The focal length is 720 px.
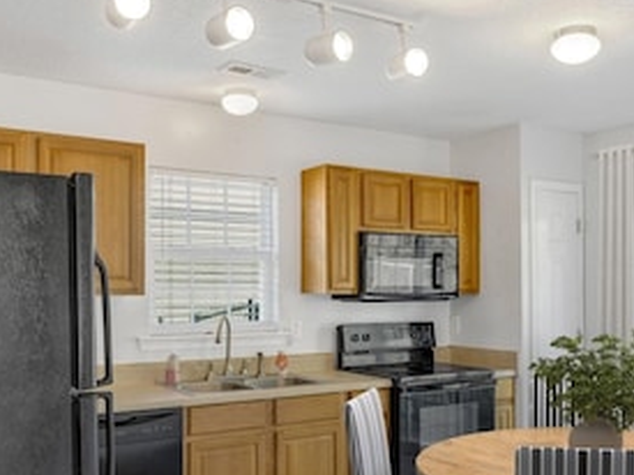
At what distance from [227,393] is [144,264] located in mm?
759

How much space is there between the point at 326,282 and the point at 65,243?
2.61m

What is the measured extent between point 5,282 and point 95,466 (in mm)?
479

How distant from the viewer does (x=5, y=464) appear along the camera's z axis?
1.58m

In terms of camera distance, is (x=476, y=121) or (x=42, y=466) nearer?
(x=42, y=466)

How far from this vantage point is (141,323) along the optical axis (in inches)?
154

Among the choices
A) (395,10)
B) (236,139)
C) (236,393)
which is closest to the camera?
(395,10)

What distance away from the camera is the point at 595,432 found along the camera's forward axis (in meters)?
2.46

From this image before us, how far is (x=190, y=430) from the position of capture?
3.42 metres

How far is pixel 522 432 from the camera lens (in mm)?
3005

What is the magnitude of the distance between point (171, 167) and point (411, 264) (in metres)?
1.56

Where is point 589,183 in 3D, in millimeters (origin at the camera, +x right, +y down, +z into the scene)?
(1838, -356, 4866)

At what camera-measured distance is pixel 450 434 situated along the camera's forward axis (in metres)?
4.15

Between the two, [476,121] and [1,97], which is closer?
[1,97]

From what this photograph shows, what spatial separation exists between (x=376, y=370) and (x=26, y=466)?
3016 mm

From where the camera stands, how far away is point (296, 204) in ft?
14.7

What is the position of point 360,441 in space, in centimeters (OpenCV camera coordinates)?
(16, 73, 252)

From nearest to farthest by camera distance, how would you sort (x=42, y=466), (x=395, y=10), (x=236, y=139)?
(x=42, y=466) → (x=395, y=10) → (x=236, y=139)

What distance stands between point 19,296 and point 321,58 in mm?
1367

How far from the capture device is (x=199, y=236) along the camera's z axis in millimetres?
4175

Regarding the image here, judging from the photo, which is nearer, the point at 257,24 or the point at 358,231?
the point at 257,24

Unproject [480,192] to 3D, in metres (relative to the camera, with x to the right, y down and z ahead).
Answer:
(1.11, -0.29, 4.90)

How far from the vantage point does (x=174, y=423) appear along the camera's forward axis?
3.36m
